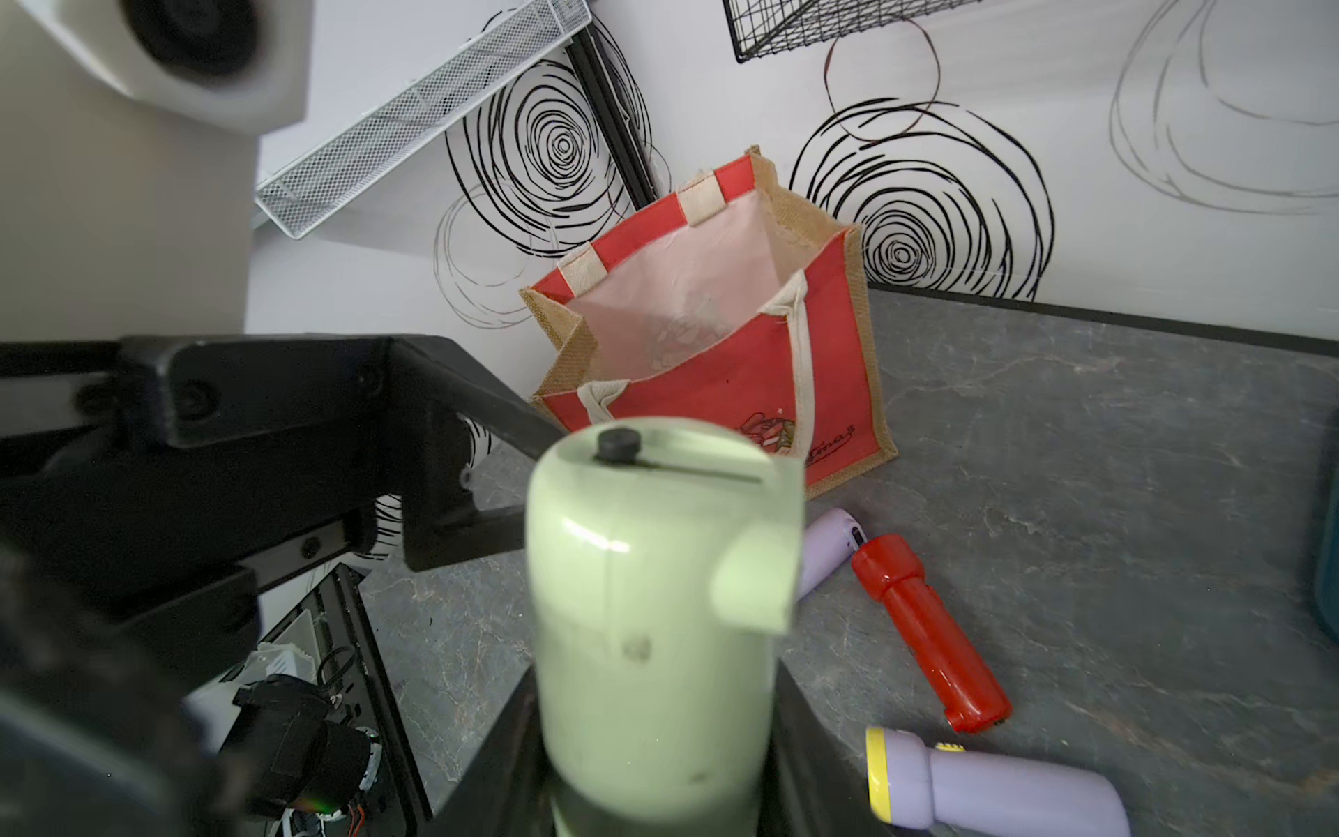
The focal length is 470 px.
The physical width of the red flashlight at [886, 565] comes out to 0.033m.
